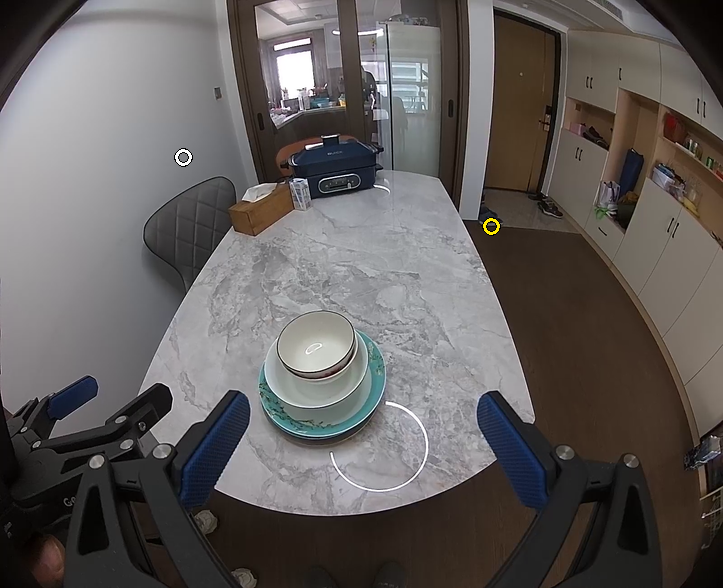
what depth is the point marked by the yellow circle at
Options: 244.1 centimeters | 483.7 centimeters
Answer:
244.1 centimeters
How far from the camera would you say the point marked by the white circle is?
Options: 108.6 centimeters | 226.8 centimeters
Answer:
108.6 centimeters
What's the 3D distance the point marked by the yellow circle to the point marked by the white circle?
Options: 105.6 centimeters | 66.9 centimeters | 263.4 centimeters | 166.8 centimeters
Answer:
263.4 centimeters
